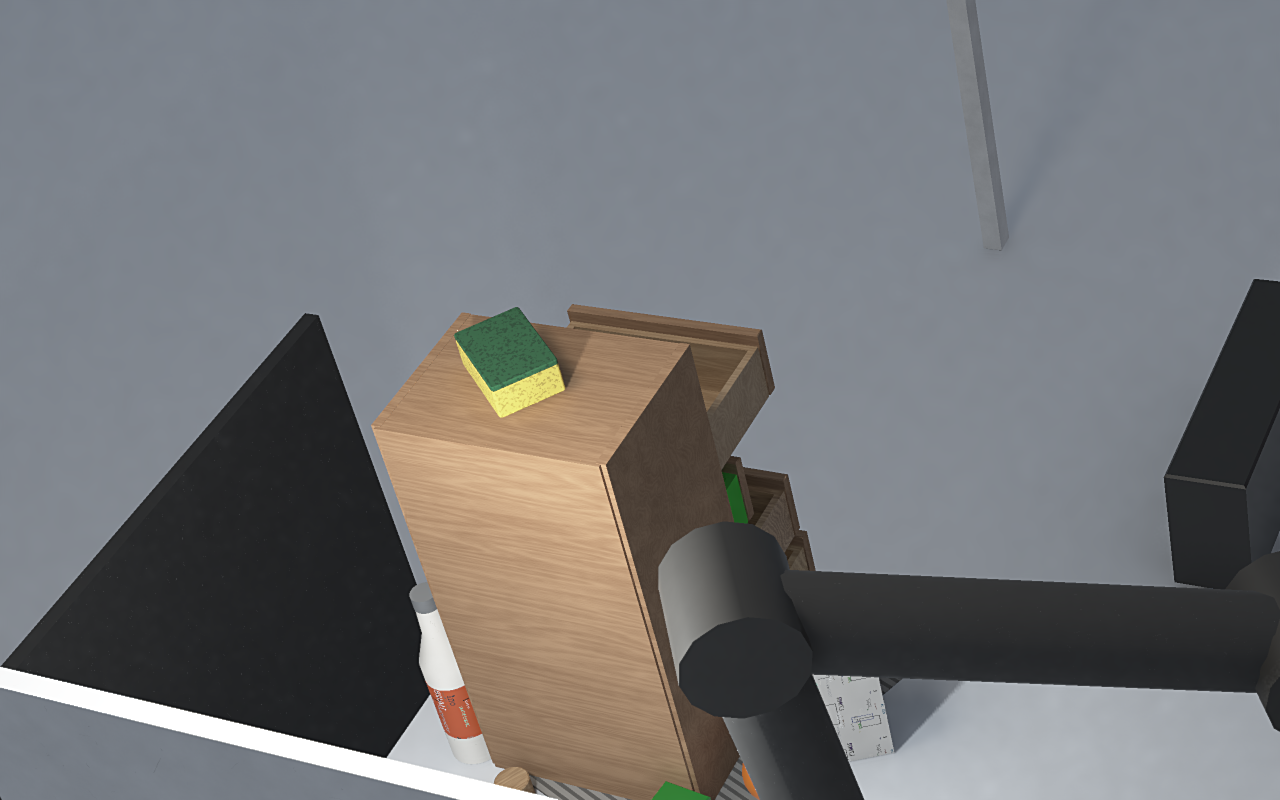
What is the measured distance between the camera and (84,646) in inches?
102.12

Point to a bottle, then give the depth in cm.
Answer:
[446, 682], 257.6 cm

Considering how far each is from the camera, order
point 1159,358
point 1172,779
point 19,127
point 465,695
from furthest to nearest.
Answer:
point 19,127, point 1159,358, point 465,695, point 1172,779

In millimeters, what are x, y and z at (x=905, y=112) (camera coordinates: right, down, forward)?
(563, -610, 5177)

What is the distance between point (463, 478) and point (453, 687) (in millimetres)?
336

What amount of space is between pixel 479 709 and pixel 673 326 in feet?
1.491

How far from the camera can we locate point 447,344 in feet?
7.982

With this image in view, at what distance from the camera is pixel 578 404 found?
2.312 m

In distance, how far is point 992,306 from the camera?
459.5 cm

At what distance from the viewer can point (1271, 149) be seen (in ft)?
15.740

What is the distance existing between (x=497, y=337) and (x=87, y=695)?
0.566 metres

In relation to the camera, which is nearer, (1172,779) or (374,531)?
(1172,779)

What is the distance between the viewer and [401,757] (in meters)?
2.686

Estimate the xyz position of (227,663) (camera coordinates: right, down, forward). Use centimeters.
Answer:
(-47.7, 30.5, 282.1)

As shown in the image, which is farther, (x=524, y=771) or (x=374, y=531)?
(x=374, y=531)

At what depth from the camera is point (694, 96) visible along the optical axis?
5.407 metres

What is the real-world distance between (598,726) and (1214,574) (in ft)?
5.493

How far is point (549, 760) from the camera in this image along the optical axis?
2.587 metres
